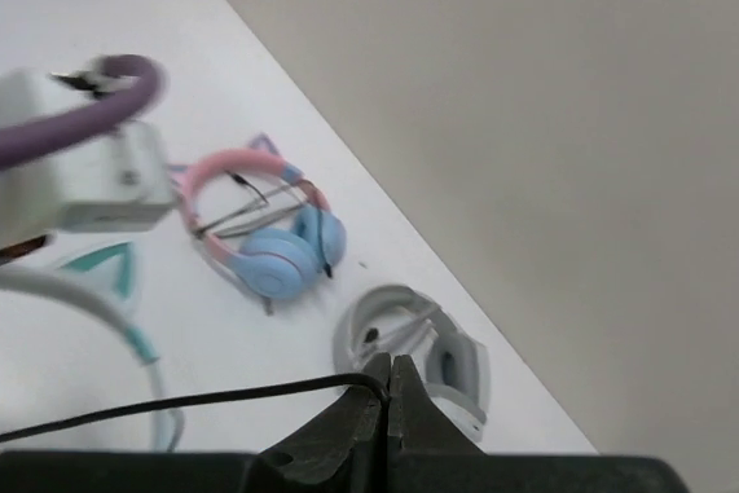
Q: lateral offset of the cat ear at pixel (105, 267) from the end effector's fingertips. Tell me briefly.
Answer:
It's 183 millimetres left.
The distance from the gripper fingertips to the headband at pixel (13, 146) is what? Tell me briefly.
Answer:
About 118 millimetres.
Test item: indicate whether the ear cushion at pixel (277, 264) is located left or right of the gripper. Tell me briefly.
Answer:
That's left.
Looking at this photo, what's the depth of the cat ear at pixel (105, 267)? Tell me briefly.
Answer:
Its depth is about 310 millimetres.
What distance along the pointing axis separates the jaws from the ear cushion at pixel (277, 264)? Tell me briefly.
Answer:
302 millimetres from the fingertips.
